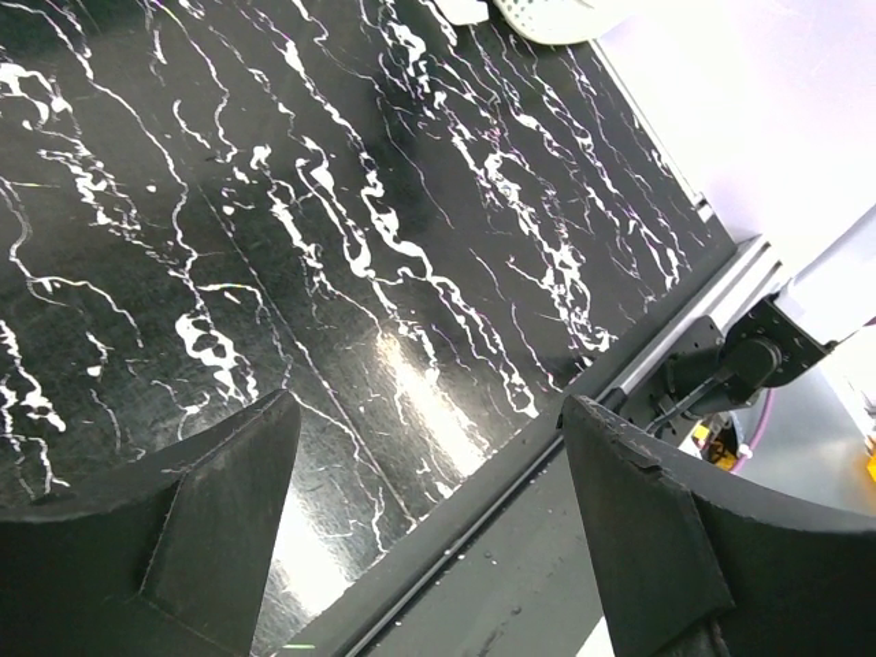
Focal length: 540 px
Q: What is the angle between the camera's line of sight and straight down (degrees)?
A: 33°.
